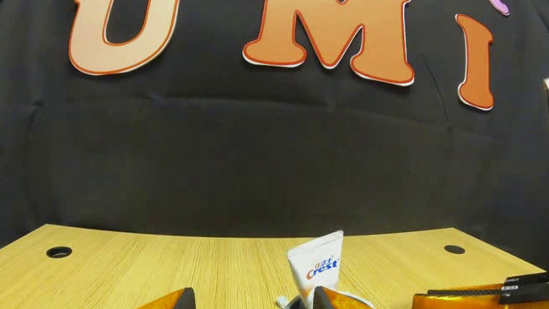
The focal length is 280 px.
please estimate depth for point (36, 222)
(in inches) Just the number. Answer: 18.4
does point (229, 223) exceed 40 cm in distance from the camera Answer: yes
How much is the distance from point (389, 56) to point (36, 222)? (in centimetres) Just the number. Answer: 96.5
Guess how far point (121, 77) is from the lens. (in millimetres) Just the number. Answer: 468
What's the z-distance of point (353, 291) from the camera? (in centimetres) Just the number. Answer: 34.8
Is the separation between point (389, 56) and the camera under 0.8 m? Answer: yes
